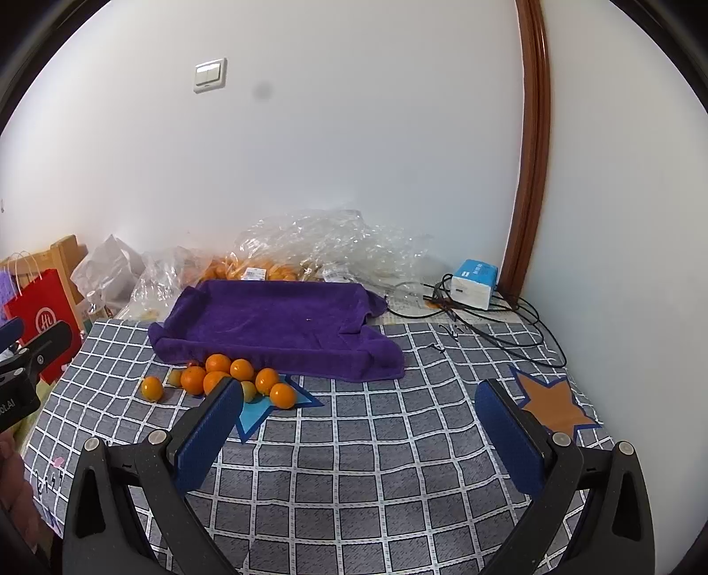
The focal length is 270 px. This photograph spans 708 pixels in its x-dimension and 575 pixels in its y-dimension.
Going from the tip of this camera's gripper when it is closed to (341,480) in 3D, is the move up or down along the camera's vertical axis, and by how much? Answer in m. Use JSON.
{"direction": "down", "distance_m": 0.141}

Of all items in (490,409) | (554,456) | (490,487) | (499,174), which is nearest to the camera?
(554,456)

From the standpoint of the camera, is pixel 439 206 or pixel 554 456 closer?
pixel 554 456

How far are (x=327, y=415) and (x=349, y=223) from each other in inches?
17.02

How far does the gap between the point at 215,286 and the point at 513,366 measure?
57.0 centimetres

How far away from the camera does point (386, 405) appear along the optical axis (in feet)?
1.06

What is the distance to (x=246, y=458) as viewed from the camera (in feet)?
0.78

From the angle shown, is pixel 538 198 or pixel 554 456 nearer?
pixel 554 456

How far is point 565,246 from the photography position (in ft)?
1.50

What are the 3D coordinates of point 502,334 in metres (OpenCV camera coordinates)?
(0.268, 0.062, 0.460)

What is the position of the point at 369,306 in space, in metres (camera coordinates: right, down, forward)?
(0.017, 0.008, 0.461)

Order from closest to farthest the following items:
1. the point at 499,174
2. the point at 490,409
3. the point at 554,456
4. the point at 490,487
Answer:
the point at 554,456
the point at 490,409
the point at 490,487
the point at 499,174

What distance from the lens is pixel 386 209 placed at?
1.996ft

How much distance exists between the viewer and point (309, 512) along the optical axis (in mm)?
194

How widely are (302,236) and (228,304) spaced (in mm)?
223

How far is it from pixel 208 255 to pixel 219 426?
23.61 inches

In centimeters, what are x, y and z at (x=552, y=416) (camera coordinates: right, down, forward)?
(27.1, 16.1, 28.7)

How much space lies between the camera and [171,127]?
0.47 metres

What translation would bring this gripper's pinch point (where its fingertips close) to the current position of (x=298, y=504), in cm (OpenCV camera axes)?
(-5.8, 15.4, 7.1)

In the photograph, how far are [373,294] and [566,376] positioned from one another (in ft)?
1.30

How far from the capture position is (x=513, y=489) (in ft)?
0.66

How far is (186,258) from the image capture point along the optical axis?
521mm

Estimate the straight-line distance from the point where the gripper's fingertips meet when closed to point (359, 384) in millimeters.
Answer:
233

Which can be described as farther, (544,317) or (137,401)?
(544,317)

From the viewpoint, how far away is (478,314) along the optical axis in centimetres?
52.0

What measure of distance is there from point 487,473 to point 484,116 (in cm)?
70.0

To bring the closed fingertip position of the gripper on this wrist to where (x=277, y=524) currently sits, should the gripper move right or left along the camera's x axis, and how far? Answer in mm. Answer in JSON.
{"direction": "left", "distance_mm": 76}
